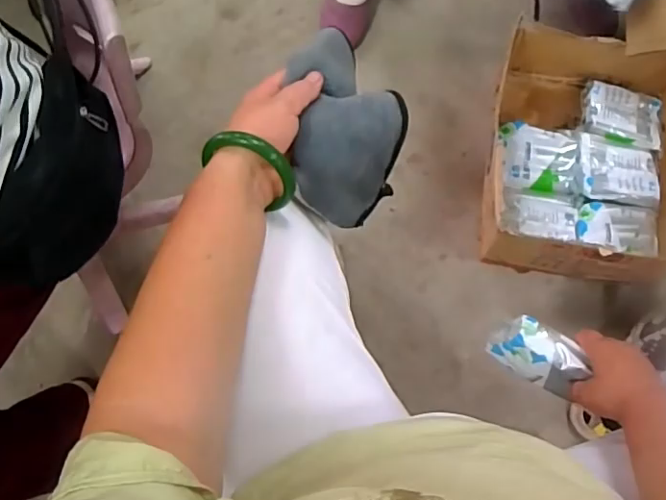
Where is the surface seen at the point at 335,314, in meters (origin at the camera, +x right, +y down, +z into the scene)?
(0.001, 0.055, 0.503)

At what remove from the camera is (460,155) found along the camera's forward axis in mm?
972

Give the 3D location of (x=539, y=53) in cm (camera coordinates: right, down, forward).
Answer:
(33.3, -32.2, 88.9)

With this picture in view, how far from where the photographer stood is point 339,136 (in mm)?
491

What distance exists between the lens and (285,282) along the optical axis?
48.1cm

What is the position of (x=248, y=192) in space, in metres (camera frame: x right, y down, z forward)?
(-0.065, -0.043, 0.447)

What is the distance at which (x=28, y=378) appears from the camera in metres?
0.91

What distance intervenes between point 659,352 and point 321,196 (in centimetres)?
61.1

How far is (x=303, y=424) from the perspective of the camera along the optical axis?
470mm

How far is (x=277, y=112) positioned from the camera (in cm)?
45.5

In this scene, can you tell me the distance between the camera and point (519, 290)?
918mm

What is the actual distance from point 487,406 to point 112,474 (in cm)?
69.6

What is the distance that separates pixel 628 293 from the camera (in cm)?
92.1

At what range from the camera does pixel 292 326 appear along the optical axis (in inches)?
18.78
